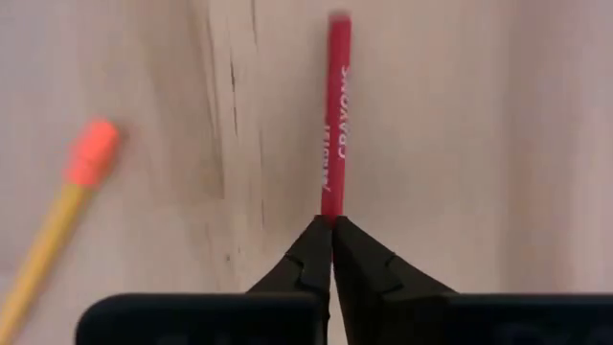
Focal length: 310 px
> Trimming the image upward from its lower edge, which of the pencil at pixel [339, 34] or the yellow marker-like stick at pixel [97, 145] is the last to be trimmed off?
The pencil
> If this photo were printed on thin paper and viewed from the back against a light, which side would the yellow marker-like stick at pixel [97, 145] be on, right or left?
Right
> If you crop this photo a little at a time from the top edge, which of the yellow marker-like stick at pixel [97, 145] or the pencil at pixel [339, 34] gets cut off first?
The pencil
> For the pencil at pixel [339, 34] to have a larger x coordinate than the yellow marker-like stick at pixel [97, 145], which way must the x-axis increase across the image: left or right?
Right
